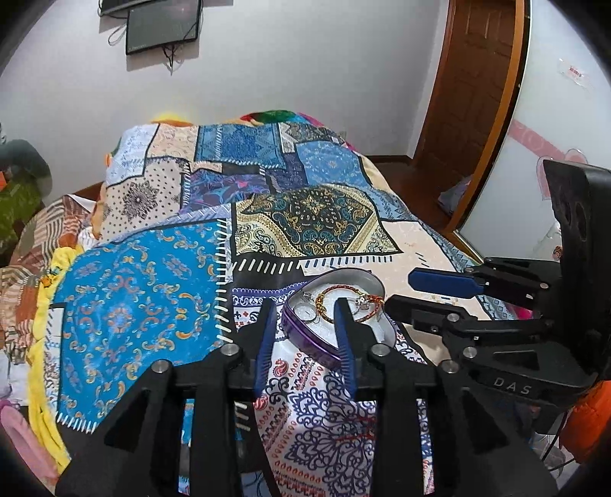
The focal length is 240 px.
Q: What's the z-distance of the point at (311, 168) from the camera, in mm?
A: 623 millimetres
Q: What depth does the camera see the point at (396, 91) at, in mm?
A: 1514 millimetres
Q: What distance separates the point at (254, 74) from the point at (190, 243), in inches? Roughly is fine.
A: 51 inches
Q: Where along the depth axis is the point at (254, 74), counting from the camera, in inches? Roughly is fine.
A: 42 inches
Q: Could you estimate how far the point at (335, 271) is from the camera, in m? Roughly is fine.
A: 0.23 metres
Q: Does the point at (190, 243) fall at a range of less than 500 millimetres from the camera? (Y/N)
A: Y
